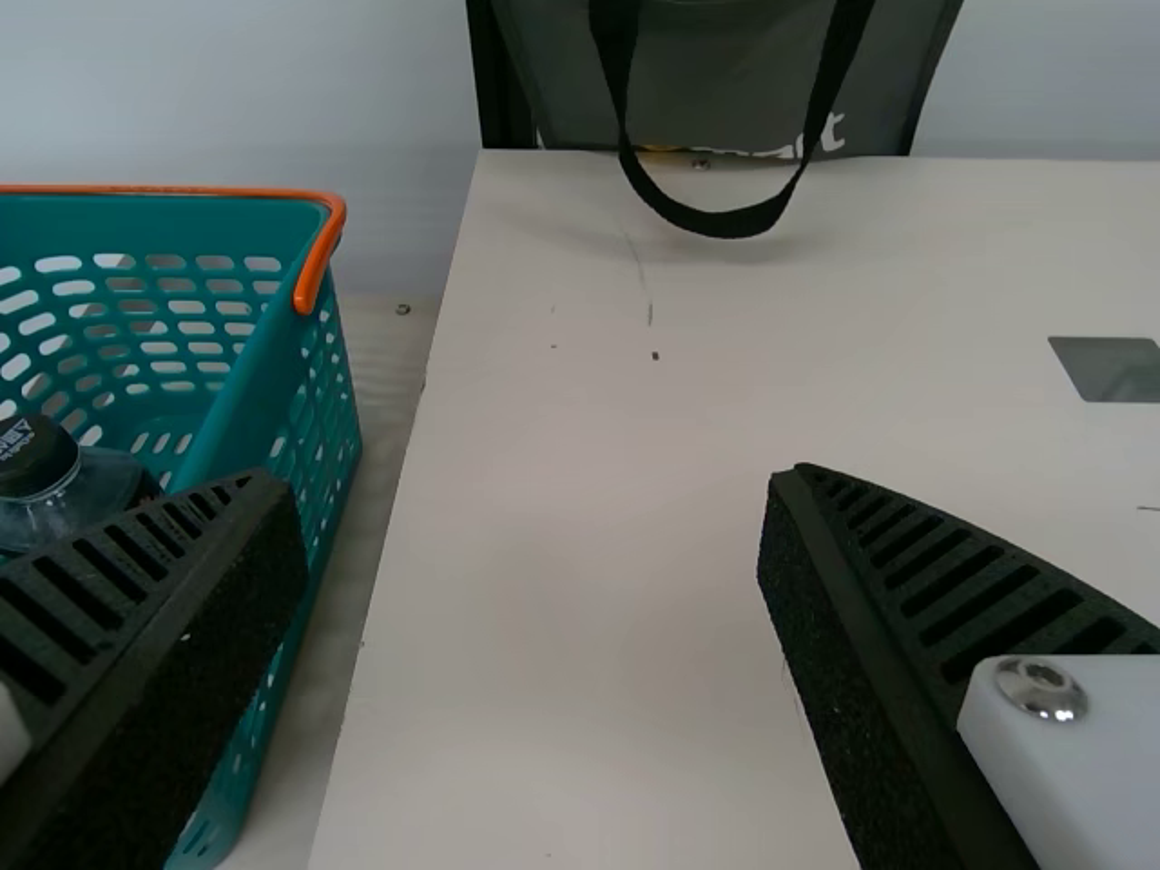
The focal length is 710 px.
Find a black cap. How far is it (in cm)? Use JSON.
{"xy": [38, 452], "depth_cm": 32.7}
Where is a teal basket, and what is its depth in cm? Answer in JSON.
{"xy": [154, 334], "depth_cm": 50.8}
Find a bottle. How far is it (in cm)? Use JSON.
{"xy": [62, 488], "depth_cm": 33.9}
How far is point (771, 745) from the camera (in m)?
0.266
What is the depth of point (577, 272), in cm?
45.0
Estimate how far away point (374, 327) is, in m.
0.627
